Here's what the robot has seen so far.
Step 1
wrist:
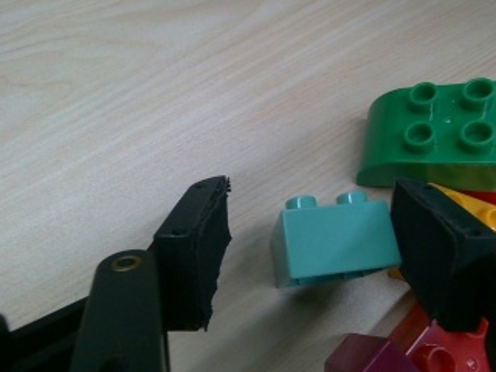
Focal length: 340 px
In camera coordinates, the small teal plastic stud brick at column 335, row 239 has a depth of 3.2 inches.
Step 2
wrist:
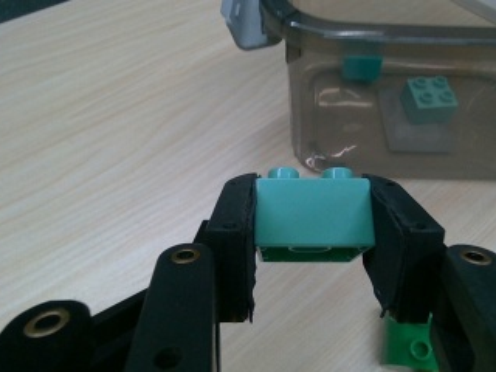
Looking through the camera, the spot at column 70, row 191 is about 10.1 inches away.
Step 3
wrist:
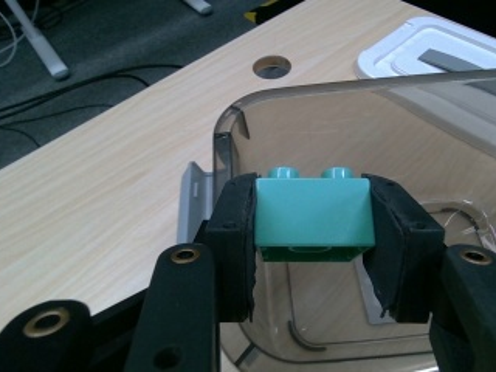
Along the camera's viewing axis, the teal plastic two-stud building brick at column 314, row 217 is 3.7 inches out.
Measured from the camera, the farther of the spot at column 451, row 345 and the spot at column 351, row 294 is the spot at column 351, row 294.
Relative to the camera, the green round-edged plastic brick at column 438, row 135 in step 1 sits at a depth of 4.1 inches.
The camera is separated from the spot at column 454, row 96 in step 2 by 6.1 inches.
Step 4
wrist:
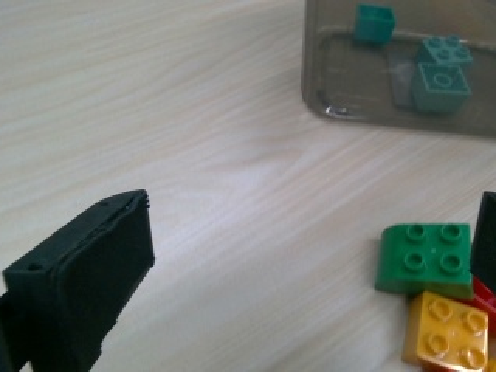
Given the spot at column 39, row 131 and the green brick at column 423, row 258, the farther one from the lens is the spot at column 39, row 131.
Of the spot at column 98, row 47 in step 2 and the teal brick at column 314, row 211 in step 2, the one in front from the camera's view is the teal brick at column 314, row 211 in step 2.
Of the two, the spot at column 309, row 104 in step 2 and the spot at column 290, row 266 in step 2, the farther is the spot at column 290, row 266 in step 2.
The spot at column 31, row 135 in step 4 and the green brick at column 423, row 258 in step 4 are 10.4 inches apart.
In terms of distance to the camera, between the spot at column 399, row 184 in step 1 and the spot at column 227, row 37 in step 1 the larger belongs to the spot at column 227, row 37 in step 1.
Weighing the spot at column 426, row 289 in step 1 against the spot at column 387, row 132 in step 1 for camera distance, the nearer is the spot at column 426, row 289 in step 1.
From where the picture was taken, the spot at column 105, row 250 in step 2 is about 9.0 inches away.
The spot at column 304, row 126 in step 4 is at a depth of 9.8 inches.
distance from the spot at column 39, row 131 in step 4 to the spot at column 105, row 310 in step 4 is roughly 8.8 inches
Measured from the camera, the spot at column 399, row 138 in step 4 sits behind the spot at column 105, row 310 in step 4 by 6.5 inches.
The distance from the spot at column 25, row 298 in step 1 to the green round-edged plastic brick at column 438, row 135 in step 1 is 5.6 inches.
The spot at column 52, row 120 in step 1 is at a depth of 5.4 inches.
